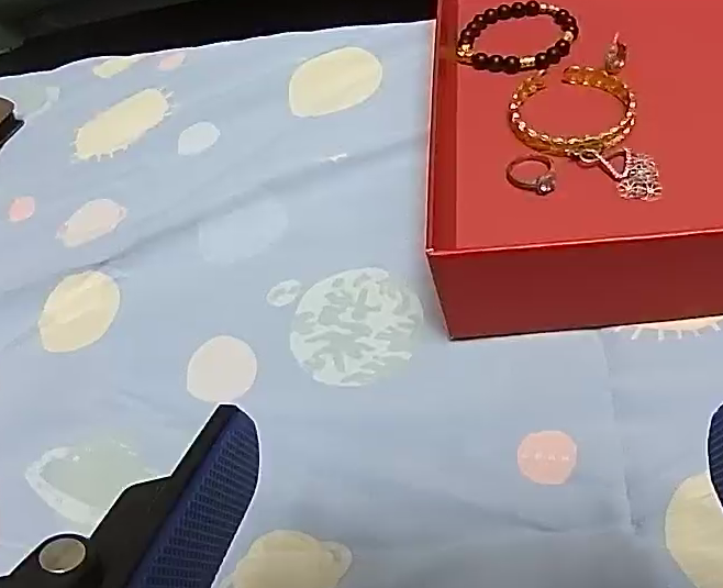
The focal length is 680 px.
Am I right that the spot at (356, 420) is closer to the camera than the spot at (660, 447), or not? No.
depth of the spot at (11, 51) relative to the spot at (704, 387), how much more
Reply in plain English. In this image, the spot at (11, 51) is behind the spot at (704, 387) by roughly 102.6 centimetres.
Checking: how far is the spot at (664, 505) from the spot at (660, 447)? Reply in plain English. The estimated distance from the spot at (660, 447) to the spot at (664, 505) is 2.0 centimetres.
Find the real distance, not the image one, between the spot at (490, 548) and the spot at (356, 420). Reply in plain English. The distance from the spot at (490, 548) to the spot at (356, 420) is 6.4 centimetres.
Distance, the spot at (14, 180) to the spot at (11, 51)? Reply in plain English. Straight-line distance, the spot at (14, 180) to the spot at (11, 51): 108.7 centimetres.
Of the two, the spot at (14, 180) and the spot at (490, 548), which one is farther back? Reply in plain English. Of the spot at (14, 180) and the spot at (490, 548), the one farther from the camera is the spot at (14, 180).
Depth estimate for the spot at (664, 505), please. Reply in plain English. The camera sees the spot at (664, 505) at a depth of 18.5 centimetres.
